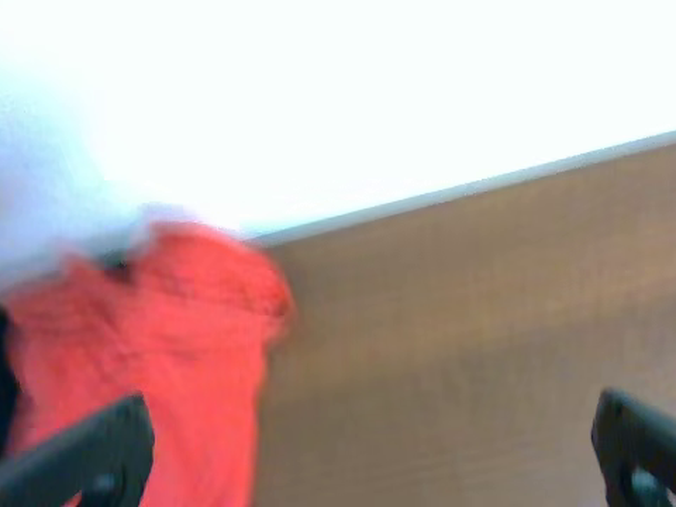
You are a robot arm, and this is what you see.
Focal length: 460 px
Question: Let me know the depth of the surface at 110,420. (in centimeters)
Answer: 8.5 centimeters.

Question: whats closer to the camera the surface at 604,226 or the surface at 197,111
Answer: The surface at 197,111.

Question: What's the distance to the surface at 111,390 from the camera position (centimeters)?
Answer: 36.0 centimeters.

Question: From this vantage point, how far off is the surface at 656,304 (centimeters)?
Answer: 34.0 centimeters.

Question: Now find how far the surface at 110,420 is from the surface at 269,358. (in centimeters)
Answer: 29.4 centimeters.

